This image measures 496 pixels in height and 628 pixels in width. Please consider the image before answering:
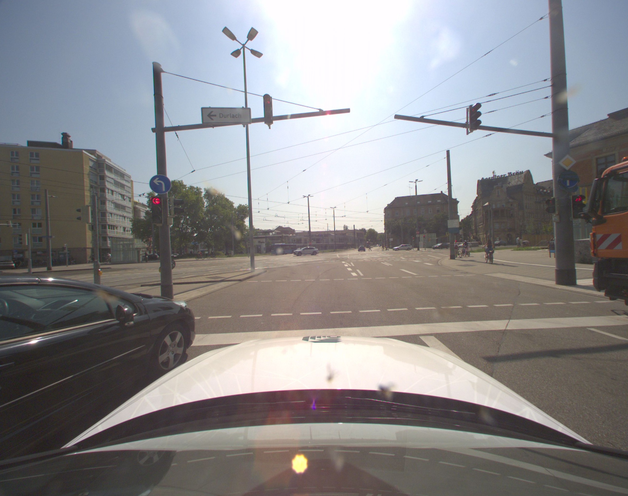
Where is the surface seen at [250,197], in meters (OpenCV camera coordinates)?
(-4.24, -3.05, 14.72)

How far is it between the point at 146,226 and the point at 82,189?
14425mm

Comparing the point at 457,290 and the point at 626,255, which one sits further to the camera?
the point at 457,290

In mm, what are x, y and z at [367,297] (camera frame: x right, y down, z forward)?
(1489, 1525, 7143)

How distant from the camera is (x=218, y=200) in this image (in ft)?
222

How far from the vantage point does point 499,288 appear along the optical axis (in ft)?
26.7

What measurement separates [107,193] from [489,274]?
233ft

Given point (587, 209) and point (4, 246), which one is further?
point (4, 246)

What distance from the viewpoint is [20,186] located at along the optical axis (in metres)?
44.9

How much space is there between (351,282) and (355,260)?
45.1 ft

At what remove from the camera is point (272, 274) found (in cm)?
1409

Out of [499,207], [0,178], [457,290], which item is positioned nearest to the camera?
[457,290]

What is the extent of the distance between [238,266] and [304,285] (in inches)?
565

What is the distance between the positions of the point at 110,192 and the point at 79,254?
15.5m

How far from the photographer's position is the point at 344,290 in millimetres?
8370

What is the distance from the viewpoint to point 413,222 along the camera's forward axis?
78.6 m

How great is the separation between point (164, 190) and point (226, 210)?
6786 cm

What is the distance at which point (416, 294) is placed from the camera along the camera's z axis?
742 centimetres

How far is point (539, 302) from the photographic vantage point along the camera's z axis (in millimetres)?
6096

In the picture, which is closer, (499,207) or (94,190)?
(94,190)

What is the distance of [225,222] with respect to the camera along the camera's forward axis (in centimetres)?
6679

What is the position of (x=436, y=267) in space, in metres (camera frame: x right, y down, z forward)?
(8.04, 1.44, 15.97)

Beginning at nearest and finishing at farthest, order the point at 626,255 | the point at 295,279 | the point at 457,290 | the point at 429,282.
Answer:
the point at 626,255
the point at 457,290
the point at 429,282
the point at 295,279
